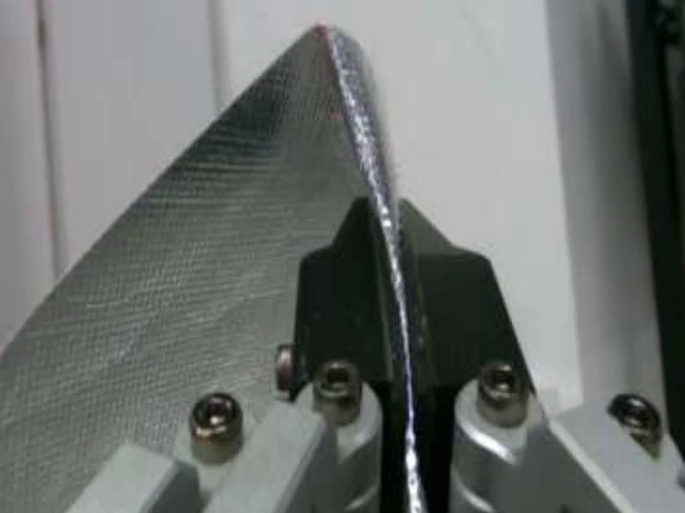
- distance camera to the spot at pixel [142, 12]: 1.420 m.
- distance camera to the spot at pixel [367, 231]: 0.129 m.
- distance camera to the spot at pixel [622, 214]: 1.019 m.
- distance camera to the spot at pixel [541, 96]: 0.940 m.
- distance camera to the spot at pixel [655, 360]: 1.053 m.
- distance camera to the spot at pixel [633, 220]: 1.038 m.
